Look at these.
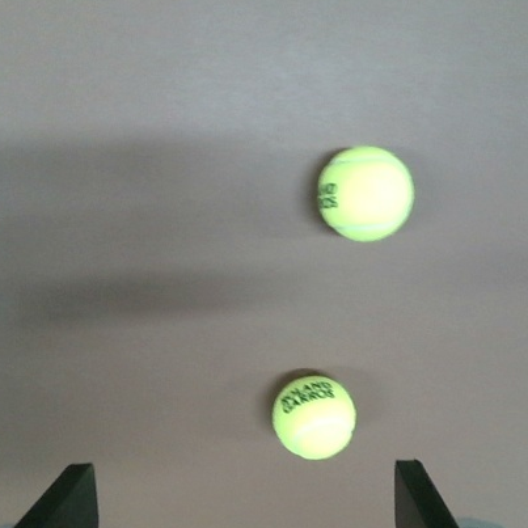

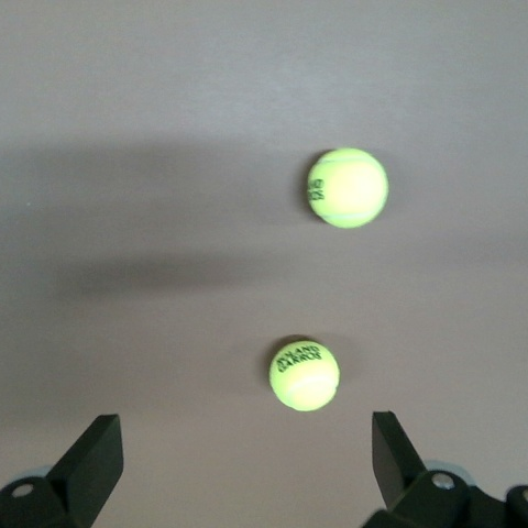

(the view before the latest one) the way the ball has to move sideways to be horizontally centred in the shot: left.
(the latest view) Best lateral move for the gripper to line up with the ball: right.
